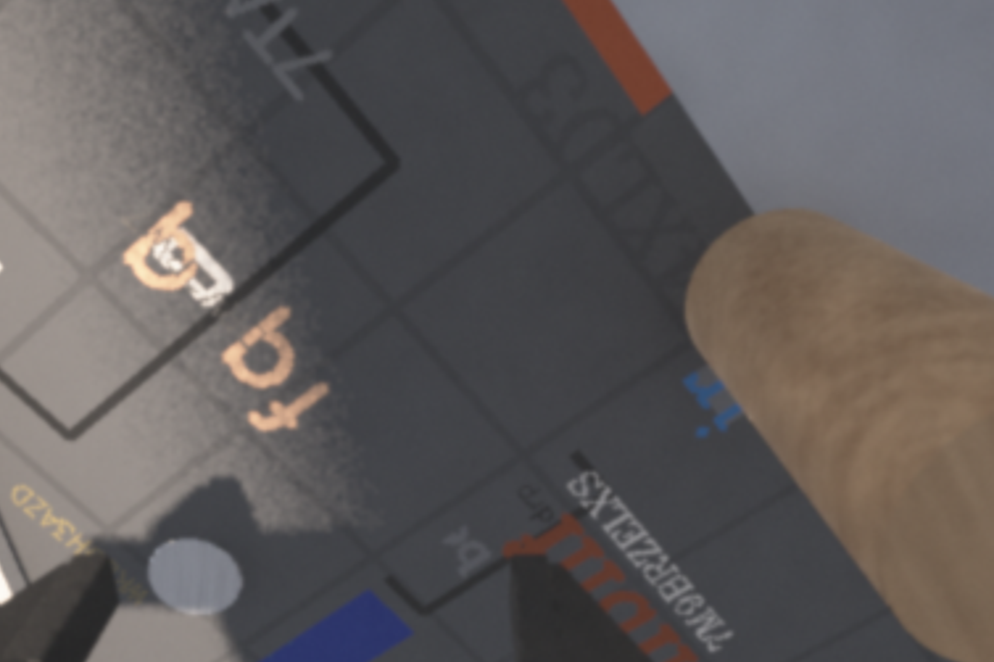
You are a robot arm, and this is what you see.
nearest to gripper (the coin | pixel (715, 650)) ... The coin
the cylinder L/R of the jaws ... Right
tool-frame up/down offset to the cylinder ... 3.9 cm up
